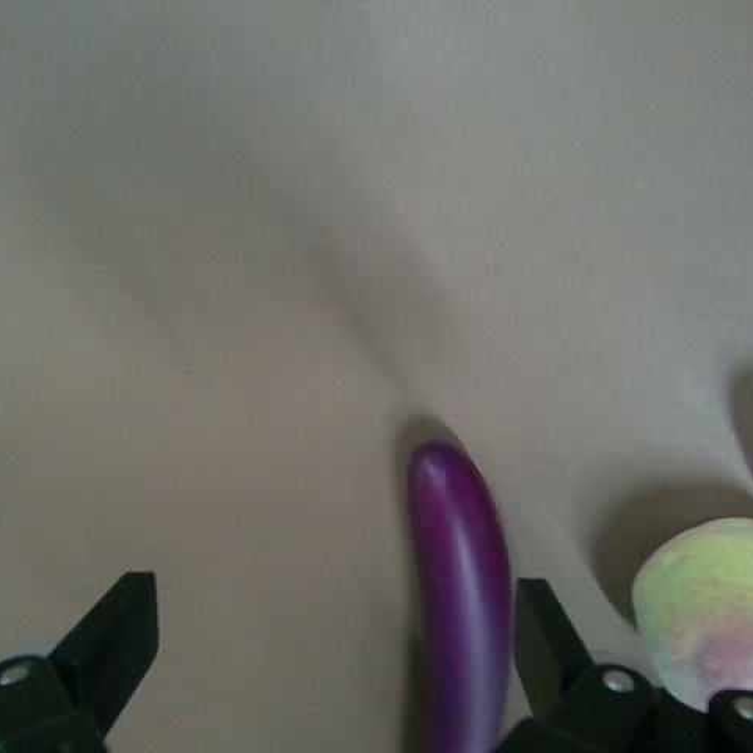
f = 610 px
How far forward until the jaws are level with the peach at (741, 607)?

4.5 centimeters.

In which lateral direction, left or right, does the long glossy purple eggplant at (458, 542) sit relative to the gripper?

Right.

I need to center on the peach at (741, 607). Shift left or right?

Right.

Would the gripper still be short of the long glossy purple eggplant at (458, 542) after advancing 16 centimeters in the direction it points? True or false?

False.

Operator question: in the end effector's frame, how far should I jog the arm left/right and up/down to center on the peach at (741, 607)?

Right 13.8 centimeters, down 2.0 centimeters.

